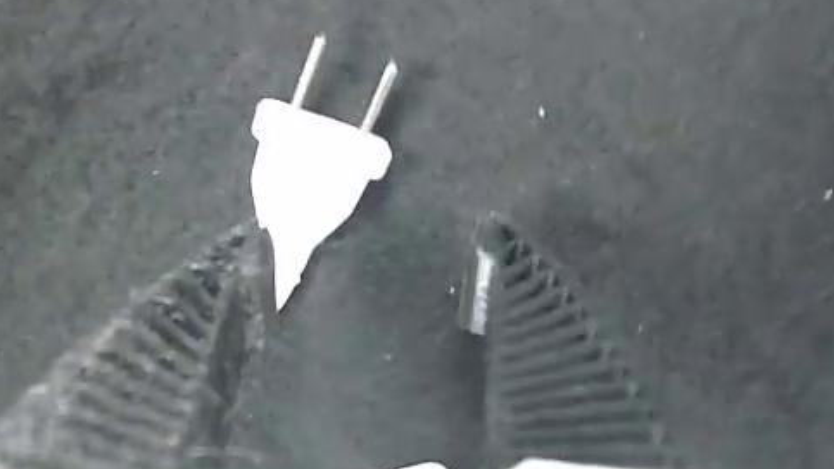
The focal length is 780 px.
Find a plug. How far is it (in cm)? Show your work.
Location: (311, 175)
Edge pixels: (253, 121), (358, 202)
Apparent span = sqrt((358 - 253)^2 + (202 - 121)^2) = 133 px
True span: about 2.4 cm
Depth = focal length * true span / apparent span = 780 * 2.4 / 133 = 14.1 cm
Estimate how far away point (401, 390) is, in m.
0.15
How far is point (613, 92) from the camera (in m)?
0.14
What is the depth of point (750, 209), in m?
0.15
